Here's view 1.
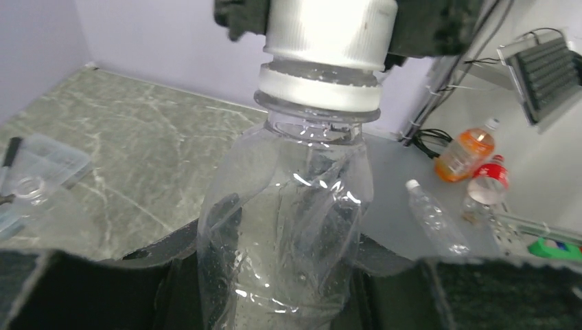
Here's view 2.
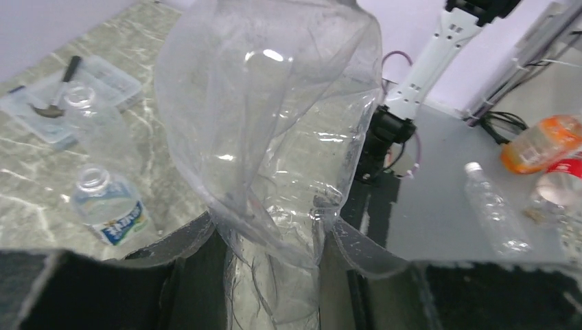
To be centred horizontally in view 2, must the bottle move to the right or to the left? left
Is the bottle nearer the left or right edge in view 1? right
